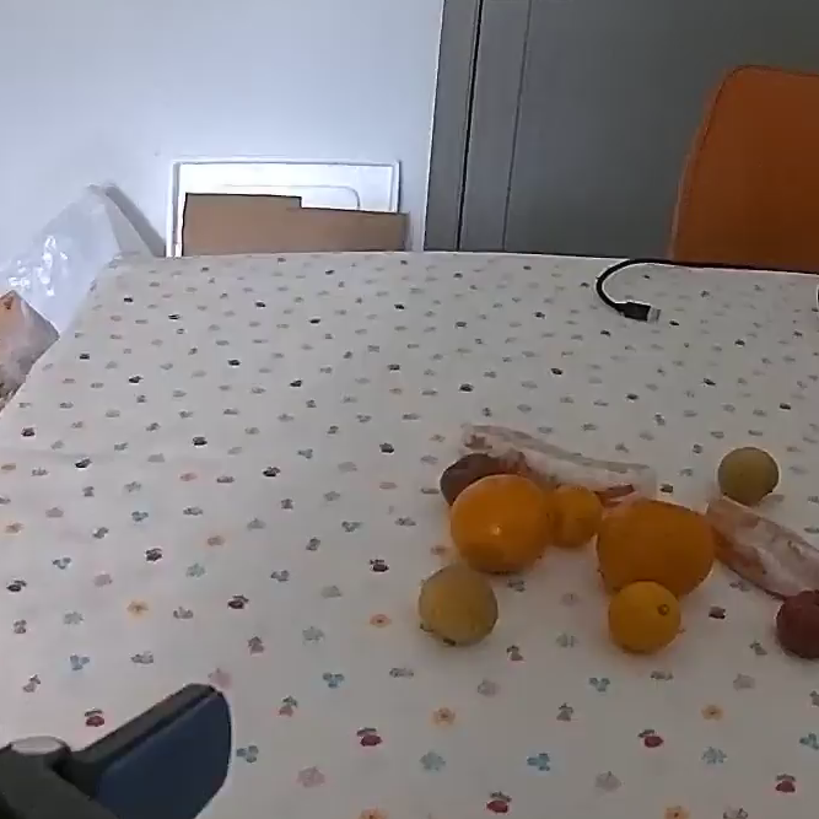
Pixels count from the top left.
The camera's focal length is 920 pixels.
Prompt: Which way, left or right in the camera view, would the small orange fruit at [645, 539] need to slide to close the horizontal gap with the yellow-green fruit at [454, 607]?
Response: left

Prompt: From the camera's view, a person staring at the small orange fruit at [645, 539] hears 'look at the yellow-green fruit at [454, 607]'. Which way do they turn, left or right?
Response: left

